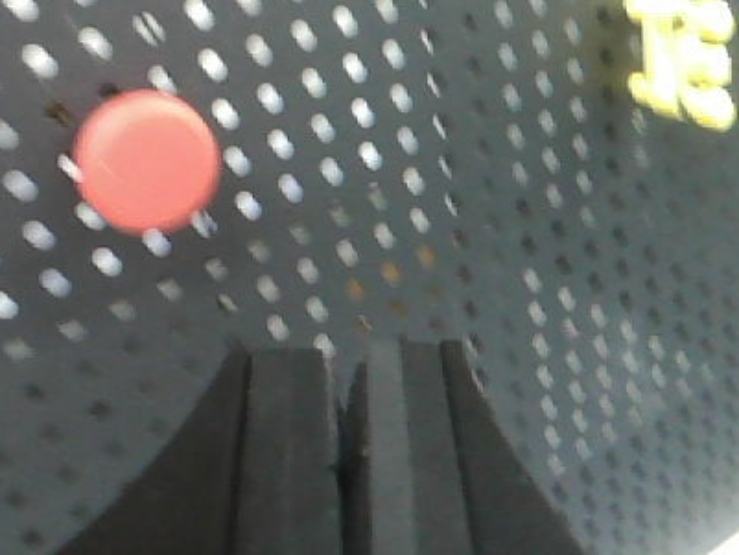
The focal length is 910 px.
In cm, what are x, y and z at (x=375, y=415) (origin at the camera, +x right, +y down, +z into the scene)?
(0.1, 1.4, 9.8)

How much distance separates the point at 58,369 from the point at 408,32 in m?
0.154

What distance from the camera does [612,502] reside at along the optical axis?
0.454 meters

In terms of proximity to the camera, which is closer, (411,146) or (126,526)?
(126,526)

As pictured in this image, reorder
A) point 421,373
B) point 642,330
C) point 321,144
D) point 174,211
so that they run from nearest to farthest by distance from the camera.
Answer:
point 421,373, point 174,211, point 321,144, point 642,330

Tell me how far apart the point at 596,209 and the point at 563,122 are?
0.045 m

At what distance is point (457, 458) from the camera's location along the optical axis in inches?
3.69

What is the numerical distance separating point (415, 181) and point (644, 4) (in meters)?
0.107

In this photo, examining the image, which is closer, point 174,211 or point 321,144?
point 174,211

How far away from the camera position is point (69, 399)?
283 mm

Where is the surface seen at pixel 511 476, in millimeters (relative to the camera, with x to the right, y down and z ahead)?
(13, 19, 90)

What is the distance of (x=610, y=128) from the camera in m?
0.364

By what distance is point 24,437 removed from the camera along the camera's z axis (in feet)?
0.917

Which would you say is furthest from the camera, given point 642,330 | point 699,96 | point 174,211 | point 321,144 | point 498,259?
point 642,330

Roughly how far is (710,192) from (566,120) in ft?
0.335

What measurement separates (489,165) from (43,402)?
17.3cm

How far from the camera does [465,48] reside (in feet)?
1.019

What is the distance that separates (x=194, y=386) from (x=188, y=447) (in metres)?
0.220

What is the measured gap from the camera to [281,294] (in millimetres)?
309

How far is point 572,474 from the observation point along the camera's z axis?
0.429 m

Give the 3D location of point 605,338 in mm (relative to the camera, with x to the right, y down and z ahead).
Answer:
(103, 26, 407)

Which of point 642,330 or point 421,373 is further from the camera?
point 642,330

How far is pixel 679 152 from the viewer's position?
0.391 metres
